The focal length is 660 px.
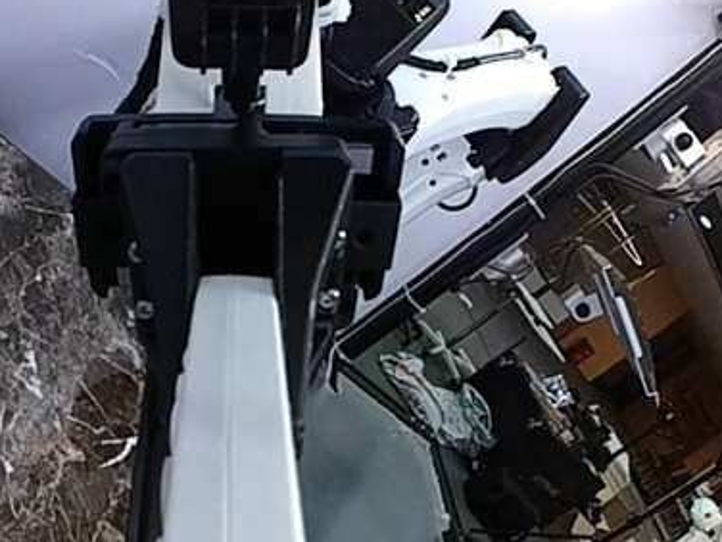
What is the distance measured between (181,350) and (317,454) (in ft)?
2.021

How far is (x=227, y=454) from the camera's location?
0.326 ft

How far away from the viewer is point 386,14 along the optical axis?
240 millimetres

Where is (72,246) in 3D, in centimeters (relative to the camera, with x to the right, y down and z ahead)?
(-28.0, -2.5, 59.7)

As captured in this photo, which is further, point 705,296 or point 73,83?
point 705,296

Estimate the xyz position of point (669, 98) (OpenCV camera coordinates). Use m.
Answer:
(0.402, -0.222, 0.776)

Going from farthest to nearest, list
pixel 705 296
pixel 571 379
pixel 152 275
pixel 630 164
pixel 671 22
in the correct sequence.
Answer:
pixel 705 296 → pixel 571 379 → pixel 630 164 → pixel 671 22 → pixel 152 275

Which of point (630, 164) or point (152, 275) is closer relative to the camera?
point (152, 275)

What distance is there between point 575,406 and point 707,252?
81.61 inches

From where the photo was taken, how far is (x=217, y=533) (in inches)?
3.27

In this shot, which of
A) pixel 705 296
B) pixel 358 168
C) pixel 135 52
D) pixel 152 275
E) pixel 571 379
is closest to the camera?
pixel 152 275

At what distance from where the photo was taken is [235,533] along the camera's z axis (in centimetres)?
8.3

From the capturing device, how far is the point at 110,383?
20.63 inches

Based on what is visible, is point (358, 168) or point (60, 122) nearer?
point (358, 168)

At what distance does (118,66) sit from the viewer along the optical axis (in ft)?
2.173

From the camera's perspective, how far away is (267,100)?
0.676ft

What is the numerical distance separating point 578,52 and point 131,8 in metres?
0.515

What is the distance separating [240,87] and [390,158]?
54 millimetres

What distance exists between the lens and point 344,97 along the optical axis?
26.7cm

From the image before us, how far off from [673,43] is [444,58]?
1.683ft

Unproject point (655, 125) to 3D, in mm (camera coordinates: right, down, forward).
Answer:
(385, -188, 789)

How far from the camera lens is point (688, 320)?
4843 millimetres

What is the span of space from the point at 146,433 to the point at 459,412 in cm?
339.3
